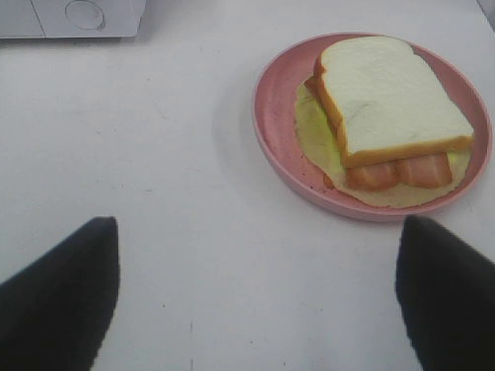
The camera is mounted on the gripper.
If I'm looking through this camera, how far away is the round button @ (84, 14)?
0.484 metres

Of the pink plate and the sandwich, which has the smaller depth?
the sandwich

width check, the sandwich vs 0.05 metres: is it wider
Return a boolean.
true

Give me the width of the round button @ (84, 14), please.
0.036 metres

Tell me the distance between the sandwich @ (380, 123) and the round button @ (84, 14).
0.301 metres

